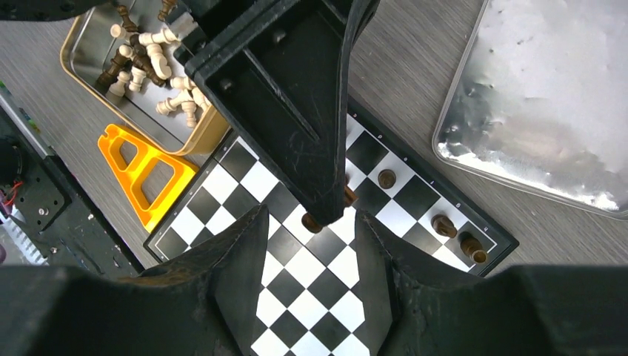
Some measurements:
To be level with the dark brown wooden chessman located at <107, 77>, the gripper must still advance 242 mm.
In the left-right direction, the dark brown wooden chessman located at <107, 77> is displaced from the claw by 239 mm to the left.
